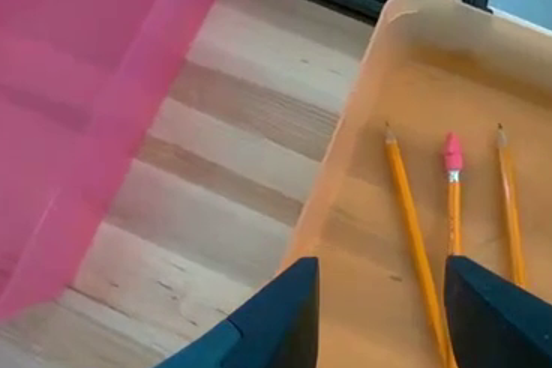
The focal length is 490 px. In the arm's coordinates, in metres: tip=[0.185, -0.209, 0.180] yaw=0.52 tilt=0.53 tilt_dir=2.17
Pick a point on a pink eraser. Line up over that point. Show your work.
Pink eraser: pixel (450, 149)
Spot straight below the gripper: (375, 278)
Gap right in the image ≈ 0.046 m
Gap up in the image ≈ 0.078 m
Image right, in the arm's axes = (cos(yaw), sin(yaw)) = (cos(0.52), sin(0.52)) = (0.868, 0.497)
Image up, in the arm's axes = (-sin(yaw), cos(yaw)) = (-0.497, 0.868)
Move = gap right × image right + gap up × image up = 0.046 × (0.868, 0.497) + 0.078 × (-0.497, 0.868) = (0.001, 0.091) m
New position = tip + move = (0.185, -0.209) + (0.001, 0.091) = (0.186, -0.118) m
Distance to move = √(0.001² + 0.091²) = 0.091 m
Already lined up (within 0.02 m)? 0.091 ≥ 0.02, so no
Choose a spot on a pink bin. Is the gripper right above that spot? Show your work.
Pink bin: pixel (27, 20)
Spot straight below the gripper: (375, 278)
Gap right in the image ≈ -0.234 m
Gap up in the image ≈ 0.170 m
Image right, in the arm's axes = (cos(yaw), sin(yaw)) = (cos(0.52), sin(0.52)) = (0.868, 0.497)
Image up, in the arm's axes = (-sin(yaw), cos(yaw)) = (-0.497, 0.868)
Move = gap right × image right + gap up × image up = -0.234 × (0.868, 0.497) + 0.170 × (-0.497, 0.868) = (-0.288, 0.031) m
New position = tip + move = (0.185, -0.209) + (-0.288, 0.031) = (-0.103, -0.178) m
Distance to move = √((-0.288)² + 0.031²) = 0.290 m
Lined up (within 0.02 m)? 0.290 ≥ 0.02, so no
